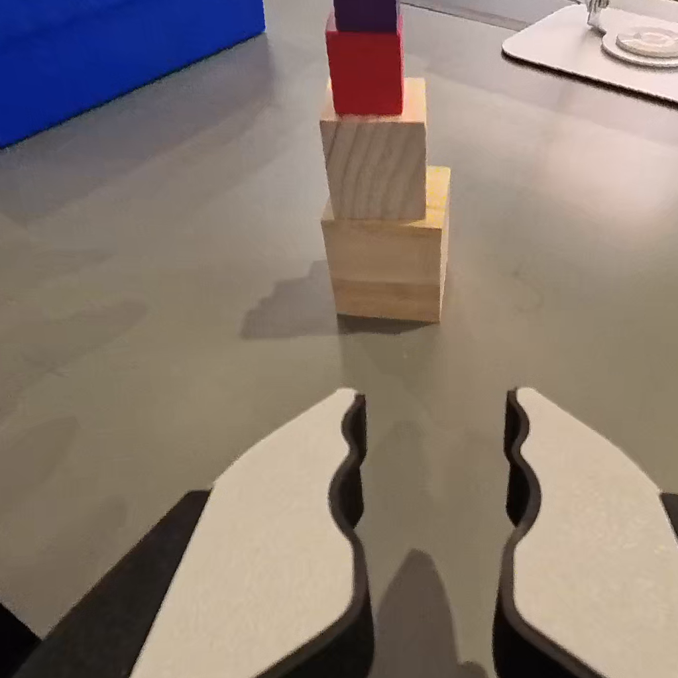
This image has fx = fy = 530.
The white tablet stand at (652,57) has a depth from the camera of 45.4 centimetres.
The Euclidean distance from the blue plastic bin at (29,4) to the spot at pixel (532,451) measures 43.1 centimetres.
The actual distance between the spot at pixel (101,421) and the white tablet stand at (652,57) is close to 49.8 centimetres.
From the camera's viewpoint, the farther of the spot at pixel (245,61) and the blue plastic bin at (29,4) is the spot at pixel (245,61).
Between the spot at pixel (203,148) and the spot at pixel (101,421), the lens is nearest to the spot at pixel (101,421).
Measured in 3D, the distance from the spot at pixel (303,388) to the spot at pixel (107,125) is 29.6 centimetres.
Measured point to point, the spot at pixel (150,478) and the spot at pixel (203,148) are 26.3 centimetres apart.
